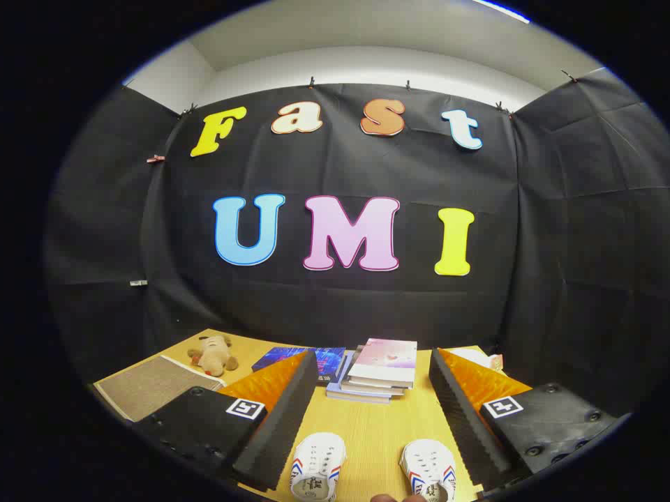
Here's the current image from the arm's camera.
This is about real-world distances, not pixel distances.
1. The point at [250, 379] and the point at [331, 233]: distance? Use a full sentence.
The actual distance between the point at [250, 379] and the point at [331, 233] is close to 79.1 cm.
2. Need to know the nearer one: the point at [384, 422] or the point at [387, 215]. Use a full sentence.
Comparing how far the point at [384, 422] and the point at [387, 215] are from the camera, the nearer is the point at [384, 422].
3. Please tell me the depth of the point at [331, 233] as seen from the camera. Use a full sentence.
From the lens, the point at [331, 233] is about 87.4 cm away.
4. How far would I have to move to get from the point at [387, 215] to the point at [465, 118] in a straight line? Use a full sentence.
From the point at [387, 215] to the point at [465, 118] it is 69.2 cm.
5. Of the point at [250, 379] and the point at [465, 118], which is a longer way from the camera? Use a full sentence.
Of the two, the point at [250, 379] and the point at [465, 118], the farther is the point at [465, 118].
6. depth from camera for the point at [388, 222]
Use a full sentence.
The point at [388, 222] appears at a camera distance of 84.4 cm.
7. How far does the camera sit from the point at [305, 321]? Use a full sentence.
From the look of it, the point at [305, 321] is 90.3 cm from the camera.
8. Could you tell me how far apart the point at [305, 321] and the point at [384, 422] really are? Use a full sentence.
A straight line from the point at [305, 321] to the point at [384, 422] would be 59.1 cm long.
